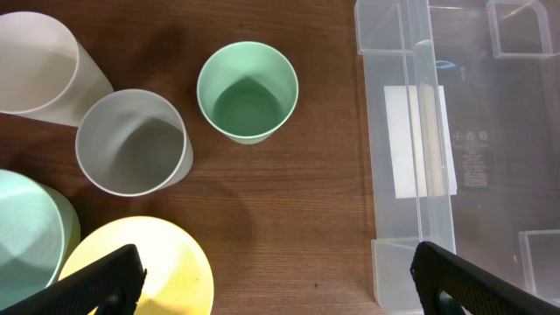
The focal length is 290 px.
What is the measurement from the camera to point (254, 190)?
11.46 inches

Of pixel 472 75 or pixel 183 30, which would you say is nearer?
pixel 183 30

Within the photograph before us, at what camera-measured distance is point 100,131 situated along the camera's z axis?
22.1 cm

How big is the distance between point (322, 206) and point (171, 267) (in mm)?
160

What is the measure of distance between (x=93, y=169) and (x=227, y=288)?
161mm

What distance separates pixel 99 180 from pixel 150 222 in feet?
0.179

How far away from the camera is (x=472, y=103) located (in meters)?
0.327

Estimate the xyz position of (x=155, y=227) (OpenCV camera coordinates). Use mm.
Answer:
(-108, 59, 242)

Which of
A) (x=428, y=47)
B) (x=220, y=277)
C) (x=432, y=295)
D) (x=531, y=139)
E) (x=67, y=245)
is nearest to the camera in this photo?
(x=432, y=295)

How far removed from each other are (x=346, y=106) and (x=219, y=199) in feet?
0.556

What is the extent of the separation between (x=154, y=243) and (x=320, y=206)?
0.167 metres

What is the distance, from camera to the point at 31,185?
25.4cm

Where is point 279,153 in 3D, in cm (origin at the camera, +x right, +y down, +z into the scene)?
(-0.2, -0.5, 29.9)

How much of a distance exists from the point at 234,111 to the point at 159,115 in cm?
7.7

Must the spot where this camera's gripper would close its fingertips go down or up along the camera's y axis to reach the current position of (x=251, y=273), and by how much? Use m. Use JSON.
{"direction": "down", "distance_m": 0.080}

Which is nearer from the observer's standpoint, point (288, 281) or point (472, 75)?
point (288, 281)

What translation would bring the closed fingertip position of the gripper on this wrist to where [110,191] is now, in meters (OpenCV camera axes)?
(-0.118, -0.011, 0.102)

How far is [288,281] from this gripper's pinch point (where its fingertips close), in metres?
0.207

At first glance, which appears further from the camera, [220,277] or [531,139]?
[531,139]

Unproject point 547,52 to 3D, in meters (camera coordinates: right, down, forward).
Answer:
(0.331, -0.131, 0.350)

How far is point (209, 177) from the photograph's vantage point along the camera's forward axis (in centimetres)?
28.8

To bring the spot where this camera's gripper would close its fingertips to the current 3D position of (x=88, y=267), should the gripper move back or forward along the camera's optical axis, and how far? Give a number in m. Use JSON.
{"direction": "back", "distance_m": 0.020}

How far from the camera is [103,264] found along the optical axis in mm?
77

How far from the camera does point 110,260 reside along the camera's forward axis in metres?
0.079

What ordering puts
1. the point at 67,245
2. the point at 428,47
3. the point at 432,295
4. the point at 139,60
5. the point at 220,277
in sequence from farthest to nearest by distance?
the point at 139,60 > the point at 220,277 > the point at 67,245 > the point at 428,47 > the point at 432,295

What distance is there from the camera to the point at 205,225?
28.1 cm

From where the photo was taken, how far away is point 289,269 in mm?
284
